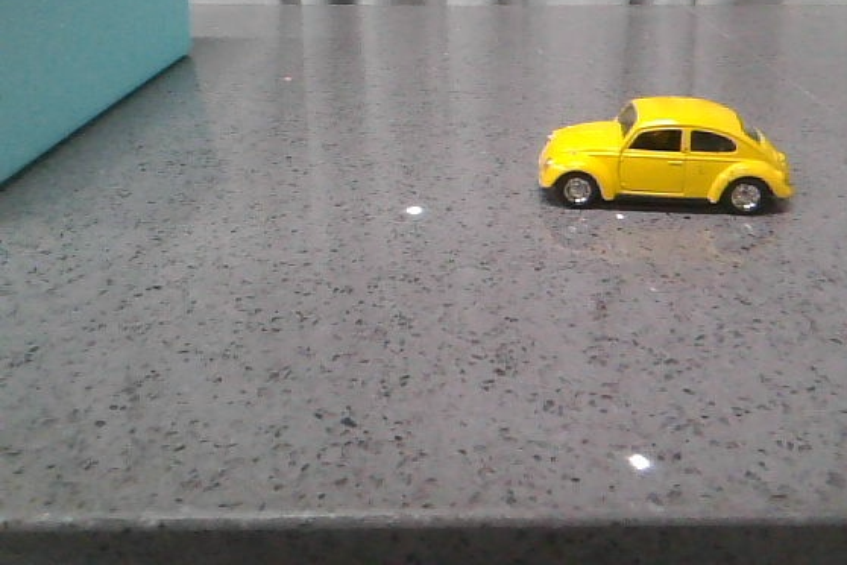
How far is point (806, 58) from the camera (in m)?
0.829
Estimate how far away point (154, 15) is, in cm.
48.4
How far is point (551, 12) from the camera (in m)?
0.772
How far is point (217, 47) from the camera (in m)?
0.767
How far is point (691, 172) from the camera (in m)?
0.303
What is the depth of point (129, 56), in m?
0.453
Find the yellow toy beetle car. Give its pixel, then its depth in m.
(700, 149), 0.304 m
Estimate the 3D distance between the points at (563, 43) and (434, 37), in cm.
17.2
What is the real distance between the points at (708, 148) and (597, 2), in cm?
47.9
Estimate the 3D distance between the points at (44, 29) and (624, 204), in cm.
28.6
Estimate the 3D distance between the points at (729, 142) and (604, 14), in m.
0.475
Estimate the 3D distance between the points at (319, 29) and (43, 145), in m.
0.437
